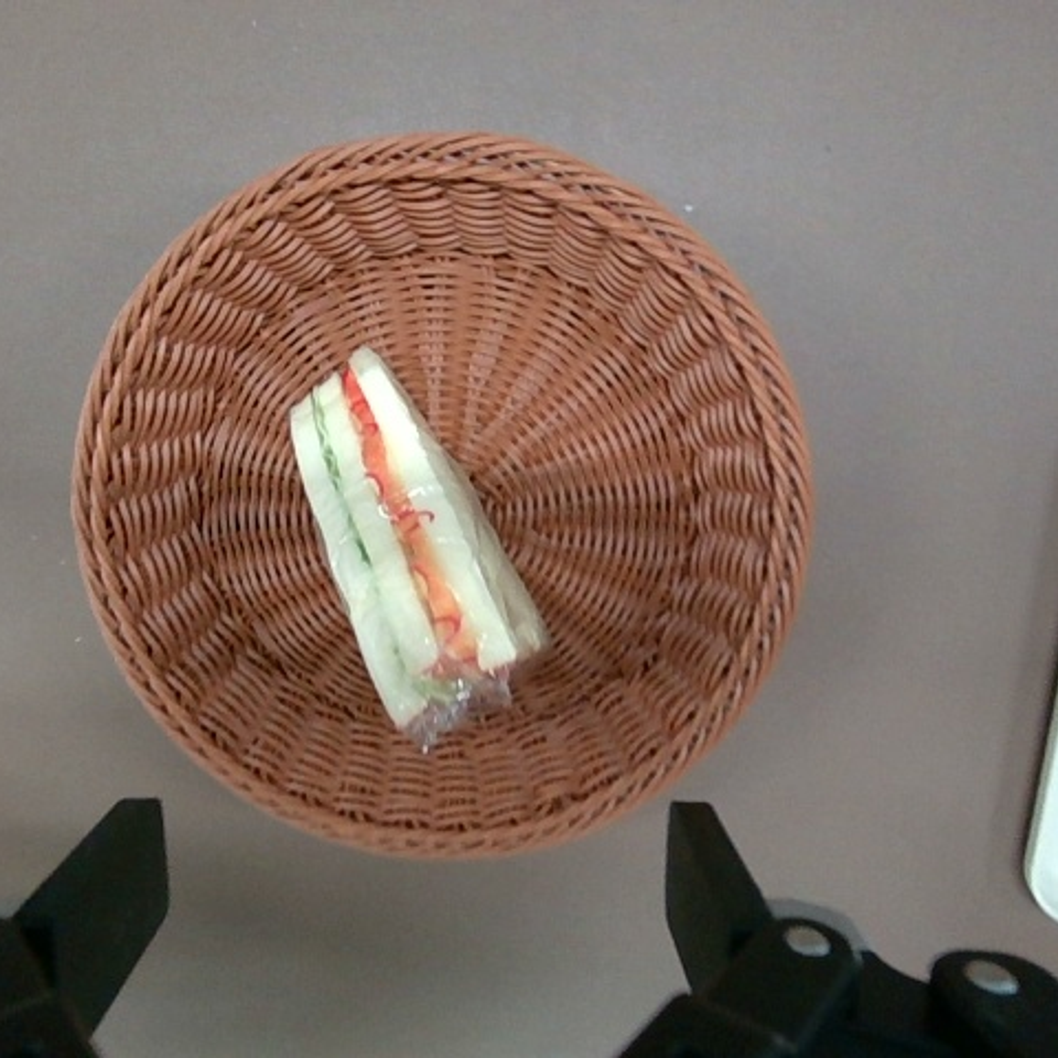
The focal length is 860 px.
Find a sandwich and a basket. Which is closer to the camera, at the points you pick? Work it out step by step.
Sandwich: pixel (411, 554), depth ≈ 29.3 cm
Basket: pixel (702, 422), depth ≈ 35.7 cm
Compare the depths: 29.3 < 35.7
Closer: sandwich
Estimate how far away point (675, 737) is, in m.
0.354
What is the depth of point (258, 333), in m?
0.362
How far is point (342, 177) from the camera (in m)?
0.305
